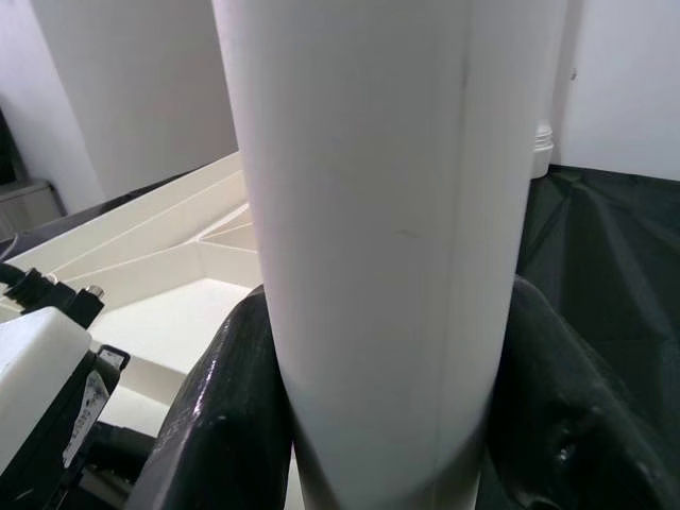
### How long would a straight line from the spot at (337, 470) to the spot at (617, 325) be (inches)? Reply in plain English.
My estimate is 9.9 inches.

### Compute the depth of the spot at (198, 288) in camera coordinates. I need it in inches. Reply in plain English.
Estimated at 13.2 inches.

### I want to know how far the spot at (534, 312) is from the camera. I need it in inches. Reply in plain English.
2.6 inches from the camera.

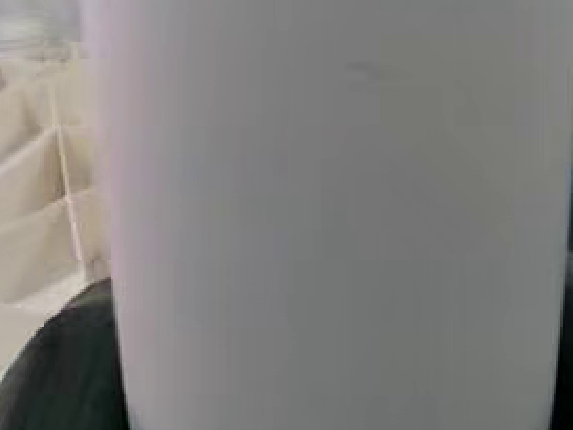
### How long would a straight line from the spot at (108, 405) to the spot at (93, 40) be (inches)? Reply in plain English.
My estimate is 1.1 inches.

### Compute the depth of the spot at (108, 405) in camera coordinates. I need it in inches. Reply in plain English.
Estimated at 2.5 inches.

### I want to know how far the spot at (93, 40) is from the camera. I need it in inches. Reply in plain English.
2.4 inches from the camera.

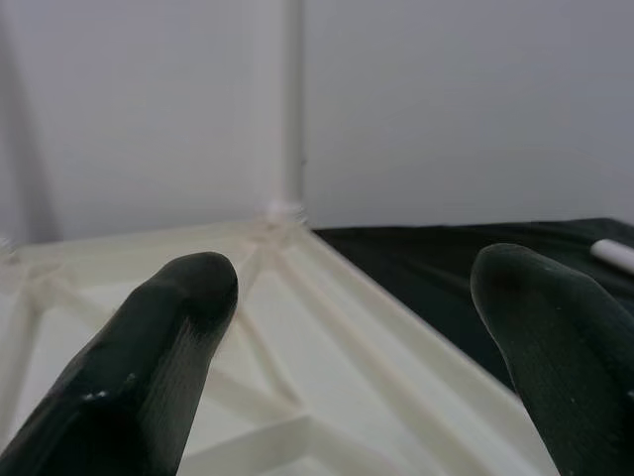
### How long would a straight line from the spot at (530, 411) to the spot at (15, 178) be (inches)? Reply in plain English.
My estimate is 23.3 inches.

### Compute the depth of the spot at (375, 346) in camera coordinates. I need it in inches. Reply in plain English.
Estimated at 13.1 inches.

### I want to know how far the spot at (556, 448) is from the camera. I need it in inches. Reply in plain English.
2.8 inches from the camera.

